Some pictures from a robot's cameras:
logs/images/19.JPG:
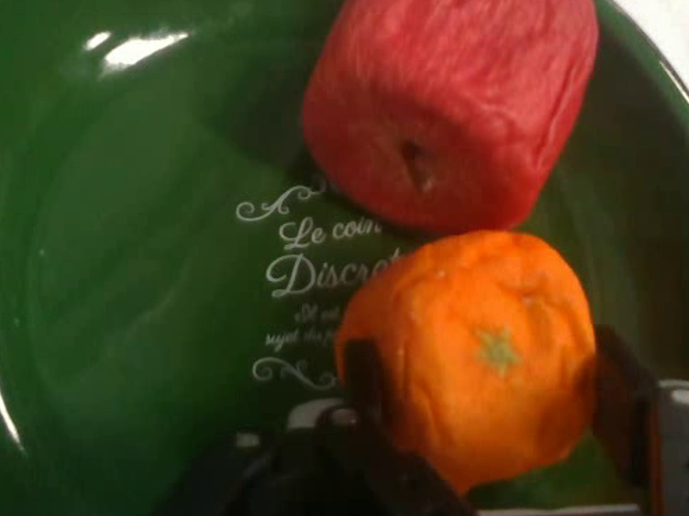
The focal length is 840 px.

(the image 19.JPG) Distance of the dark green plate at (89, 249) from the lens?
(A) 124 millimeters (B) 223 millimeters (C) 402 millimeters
(B)
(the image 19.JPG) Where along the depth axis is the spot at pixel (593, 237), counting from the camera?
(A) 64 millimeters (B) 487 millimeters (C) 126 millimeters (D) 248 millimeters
(D)
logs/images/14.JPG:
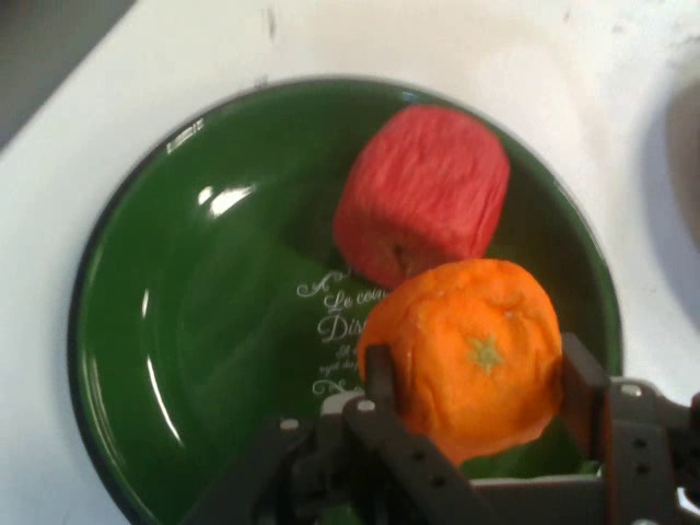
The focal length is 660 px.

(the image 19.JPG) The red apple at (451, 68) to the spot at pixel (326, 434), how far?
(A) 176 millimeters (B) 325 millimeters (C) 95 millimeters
(C)
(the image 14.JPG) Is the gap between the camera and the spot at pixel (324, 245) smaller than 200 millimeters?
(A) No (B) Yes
(A)
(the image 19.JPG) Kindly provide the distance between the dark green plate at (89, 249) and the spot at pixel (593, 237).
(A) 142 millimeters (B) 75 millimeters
(A)
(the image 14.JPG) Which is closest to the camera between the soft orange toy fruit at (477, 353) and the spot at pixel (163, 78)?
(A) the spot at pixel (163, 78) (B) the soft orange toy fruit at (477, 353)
(B)
